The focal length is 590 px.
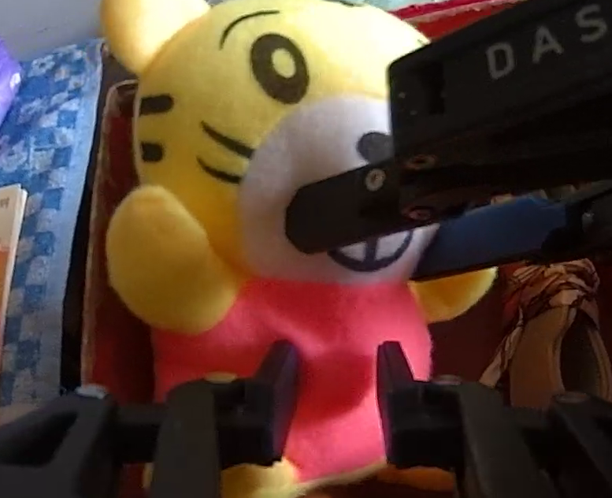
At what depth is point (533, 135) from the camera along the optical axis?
7.7 centimetres

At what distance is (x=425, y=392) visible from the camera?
10.5 centimetres

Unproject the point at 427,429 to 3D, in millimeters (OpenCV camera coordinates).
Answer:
(21, 32, 98)

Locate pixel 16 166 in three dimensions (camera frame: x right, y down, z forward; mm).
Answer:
(-260, -69, 478)

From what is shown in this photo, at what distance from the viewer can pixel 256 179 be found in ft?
0.447

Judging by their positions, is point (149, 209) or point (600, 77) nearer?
point (600, 77)

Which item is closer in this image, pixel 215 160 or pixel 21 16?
pixel 215 160

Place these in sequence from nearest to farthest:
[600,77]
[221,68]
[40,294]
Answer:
1. [600,77]
2. [221,68]
3. [40,294]

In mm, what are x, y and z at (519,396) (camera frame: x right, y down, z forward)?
(93, 66, 244)

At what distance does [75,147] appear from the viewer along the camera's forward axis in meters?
0.480

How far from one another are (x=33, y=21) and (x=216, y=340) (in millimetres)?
669

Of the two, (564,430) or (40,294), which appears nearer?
(564,430)

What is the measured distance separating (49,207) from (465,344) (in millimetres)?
335

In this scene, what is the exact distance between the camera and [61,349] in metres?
0.364

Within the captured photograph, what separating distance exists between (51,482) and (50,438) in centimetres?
2.1

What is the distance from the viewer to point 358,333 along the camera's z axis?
0.494 feet

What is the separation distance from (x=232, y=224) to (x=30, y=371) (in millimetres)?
285

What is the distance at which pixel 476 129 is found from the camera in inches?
3.03

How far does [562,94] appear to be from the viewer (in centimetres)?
6.8

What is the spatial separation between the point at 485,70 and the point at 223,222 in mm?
80

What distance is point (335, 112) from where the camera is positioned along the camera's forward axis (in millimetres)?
136

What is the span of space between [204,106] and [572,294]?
0.193 metres

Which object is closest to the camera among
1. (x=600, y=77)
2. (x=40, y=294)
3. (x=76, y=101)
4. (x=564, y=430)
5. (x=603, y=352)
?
(x=600, y=77)
